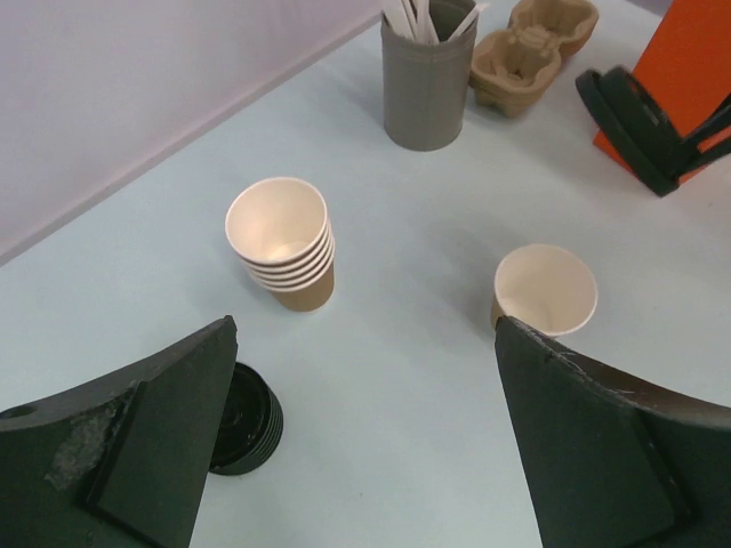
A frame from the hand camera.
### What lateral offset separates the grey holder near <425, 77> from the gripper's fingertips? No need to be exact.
6 cm to the right

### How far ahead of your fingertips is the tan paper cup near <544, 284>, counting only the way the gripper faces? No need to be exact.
about 20 cm

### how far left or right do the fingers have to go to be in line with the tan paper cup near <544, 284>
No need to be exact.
18 cm to the right

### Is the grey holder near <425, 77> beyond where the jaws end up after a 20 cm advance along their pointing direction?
yes

